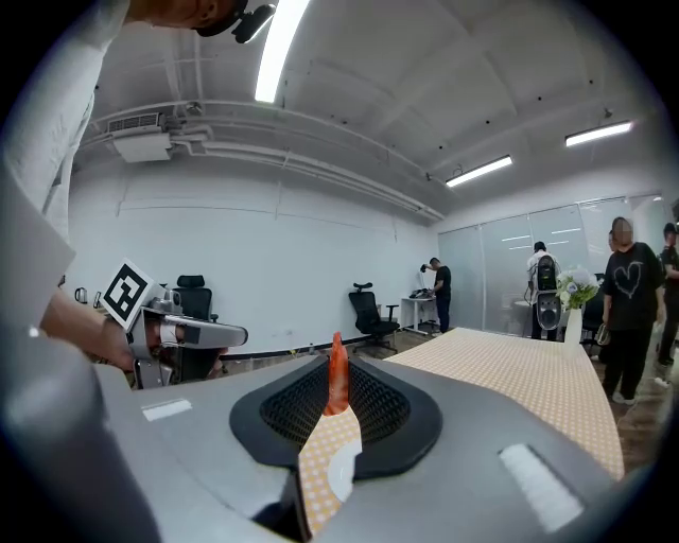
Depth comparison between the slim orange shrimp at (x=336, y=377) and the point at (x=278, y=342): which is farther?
point at (x=278, y=342)
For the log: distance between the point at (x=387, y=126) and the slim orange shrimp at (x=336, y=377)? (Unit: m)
3.39
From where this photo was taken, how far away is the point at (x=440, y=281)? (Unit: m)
2.64
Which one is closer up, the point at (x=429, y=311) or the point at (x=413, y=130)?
point at (x=413, y=130)
